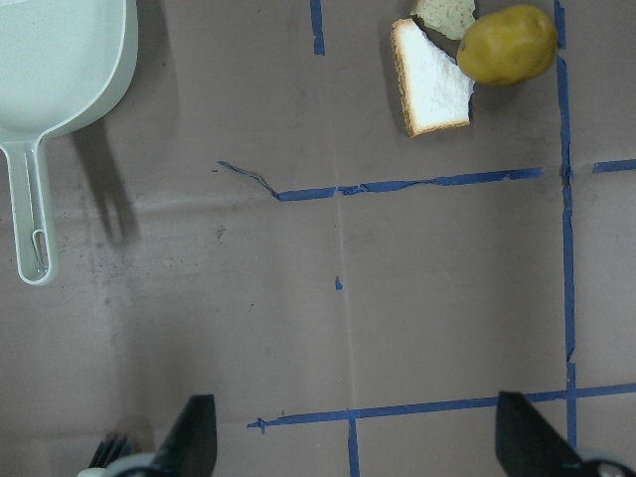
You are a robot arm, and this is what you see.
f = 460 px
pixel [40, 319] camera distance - 48.4 cm
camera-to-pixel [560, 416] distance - 49.9 cm
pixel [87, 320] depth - 48.4 cm
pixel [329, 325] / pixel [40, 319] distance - 30.4 cm
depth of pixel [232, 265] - 47.8 cm
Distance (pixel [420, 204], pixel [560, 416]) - 27.9 cm
